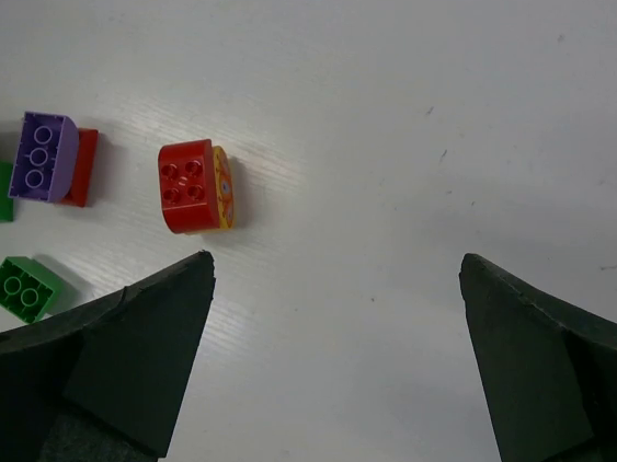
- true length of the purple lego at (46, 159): 61 millimetres
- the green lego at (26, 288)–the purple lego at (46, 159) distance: 98 millimetres
